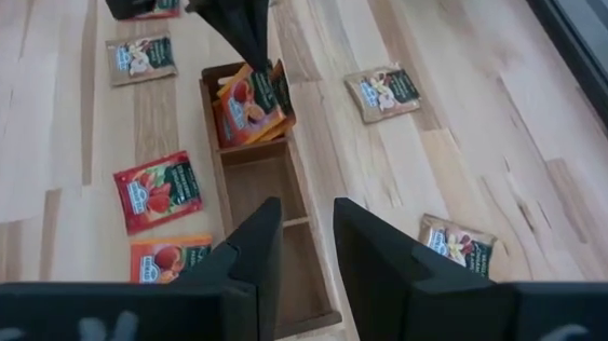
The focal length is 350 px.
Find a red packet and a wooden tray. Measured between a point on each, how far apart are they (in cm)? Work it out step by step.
Red packet: at (157, 186), depth ≈ 35.2 cm
Wooden tray: at (257, 167), depth ≈ 36.3 cm
Difference across the image ≈ 10.2 cm
Depth difference = 36.3 − 35.2 = 1.1 cm
Distance = √(difference across the image² + depth difference²) = √(10.2² + 1.1²) = 10.3 cm
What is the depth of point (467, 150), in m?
0.39
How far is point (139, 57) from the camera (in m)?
0.41
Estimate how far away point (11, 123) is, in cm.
37.6
